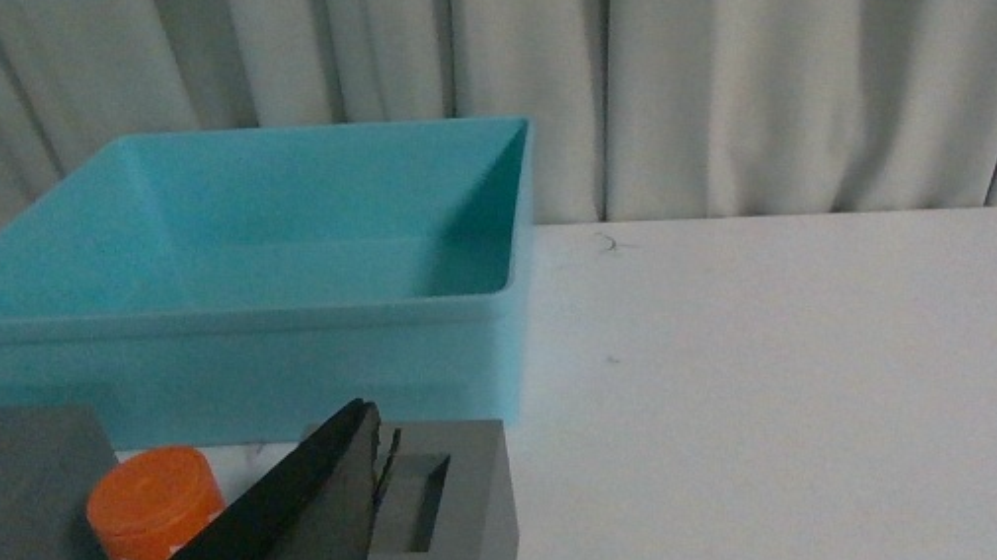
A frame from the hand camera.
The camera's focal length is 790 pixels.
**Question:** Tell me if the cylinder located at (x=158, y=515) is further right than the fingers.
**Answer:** no

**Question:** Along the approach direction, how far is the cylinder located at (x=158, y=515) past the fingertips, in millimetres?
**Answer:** About 136 mm.

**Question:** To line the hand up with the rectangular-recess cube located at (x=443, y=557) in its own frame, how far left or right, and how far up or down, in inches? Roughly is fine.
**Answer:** Go 3 in to the left and 7 in down.

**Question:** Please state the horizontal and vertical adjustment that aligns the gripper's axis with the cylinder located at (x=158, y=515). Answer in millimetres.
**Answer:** The sideways and vertical offset from the gripper's axis to the cylinder located at (x=158, y=515) is 185 mm to the left and 185 mm down.

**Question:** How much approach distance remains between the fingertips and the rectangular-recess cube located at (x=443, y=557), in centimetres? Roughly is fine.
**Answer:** Roughly 12 cm ahead of the tips.

